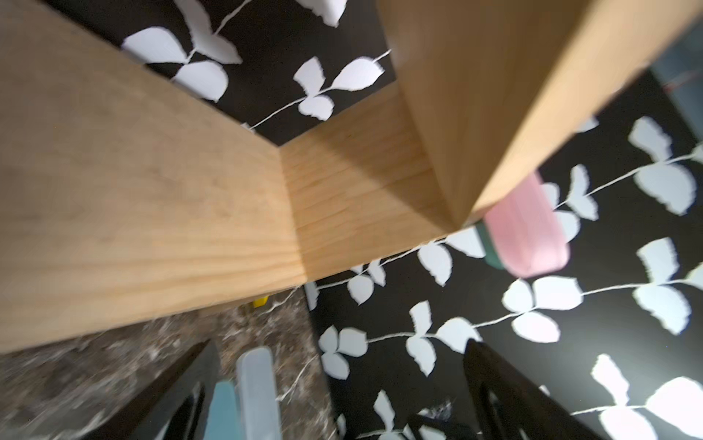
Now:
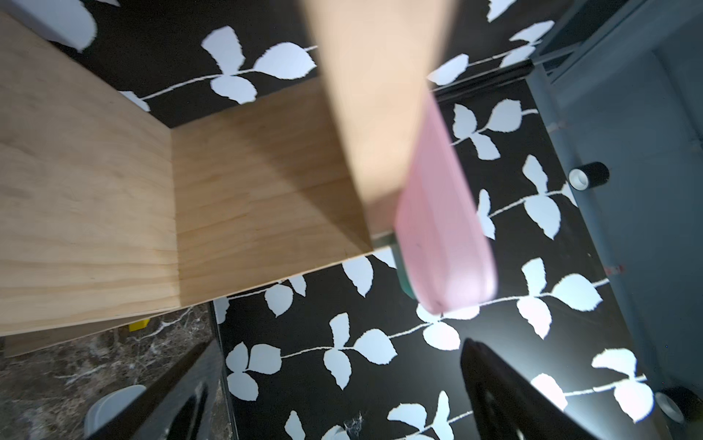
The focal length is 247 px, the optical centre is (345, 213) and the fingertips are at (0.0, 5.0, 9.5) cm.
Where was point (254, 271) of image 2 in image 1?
[358, 253]
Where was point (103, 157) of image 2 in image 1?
[251, 181]
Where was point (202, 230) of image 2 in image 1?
[314, 224]
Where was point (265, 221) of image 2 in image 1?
[361, 213]
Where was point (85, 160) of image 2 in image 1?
[242, 185]
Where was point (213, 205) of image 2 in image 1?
[319, 204]
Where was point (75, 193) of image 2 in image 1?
[241, 207]
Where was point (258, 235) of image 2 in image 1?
[357, 225]
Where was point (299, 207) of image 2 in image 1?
[387, 200]
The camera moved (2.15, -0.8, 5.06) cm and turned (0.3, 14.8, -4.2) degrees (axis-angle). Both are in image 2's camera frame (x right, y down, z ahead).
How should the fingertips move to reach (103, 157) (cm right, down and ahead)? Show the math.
Same point in image 1: (251, 181)
Lens distortion: small
With the camera's turn undone = (251, 181) rotated by (-0.3, -14.8, 4.2) degrees = (171, 167)
Parallax in x = 171 - 103 = 68 px
Pixels from centre = 171 - 345 = -174 px
Depth = (focal length · move right - pixels from centre · move ahead) / parallax = (247 · 2.15 - (-174) · 5.06) / 68 = (531.05 - (-880.44)) / 68 = 1411.49 / 68 = 20.8 cm
Right of the camera ≈ -20.4 cm
Down from the camera ≈ -4.4 cm
From the fingertips = (right, down, depth) - fingertips = (-20.4, -4.4, 20.8) - (0.0, 5.0, 9.5) = (-20.4, -9.4, 11.3) cm
If I closed now, would that point be between the fingertips? no
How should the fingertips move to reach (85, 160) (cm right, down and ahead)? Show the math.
Same point in image 1: (242, 185)
Lens distortion: small
With the camera's turn undone = (242, 185) rotated by (-0.3, -14.8, 4.2) degrees = (159, 171)
Parallax in x = 159 - 85 = 74 px
Pixels from centre = 159 - 345 = -186 px
Depth = (focal length · move right - pixels from centre · move ahead) / parallax = (247 · 2.15 - (-186) · 5.06) / 74 = (531.05 - (-941.16)) / 74 = 1472.21 / 74 = 19.9 cm
Right of the camera ≈ -21.1 cm
Down from the camera ≈ -4.0 cm
From the fingertips = (right, down, depth) - fingertips = (-21.1, -4.0, 19.9) - (0.0, 5.0, 9.5) = (-21.1, -9.0, 10.4) cm
If I closed now, would that point be between the fingertips? no
